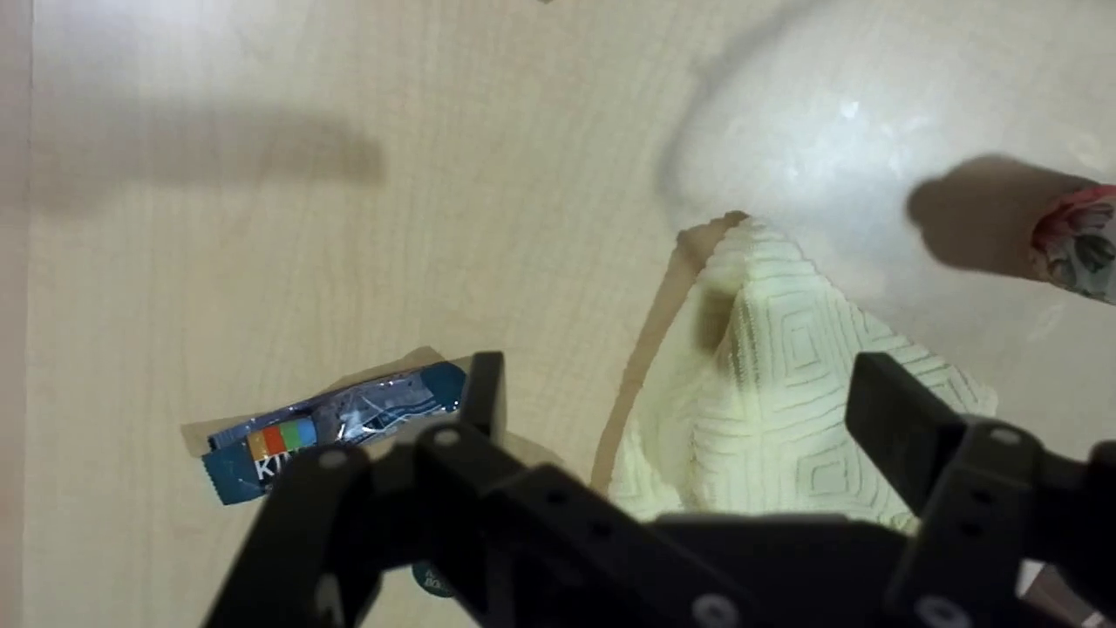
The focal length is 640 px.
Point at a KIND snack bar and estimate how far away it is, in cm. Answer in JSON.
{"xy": [354, 415], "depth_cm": 38.1}
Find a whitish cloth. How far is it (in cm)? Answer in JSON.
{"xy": [738, 446], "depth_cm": 35.2}
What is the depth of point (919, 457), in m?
0.13
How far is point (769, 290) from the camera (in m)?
0.34
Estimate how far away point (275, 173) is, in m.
0.34
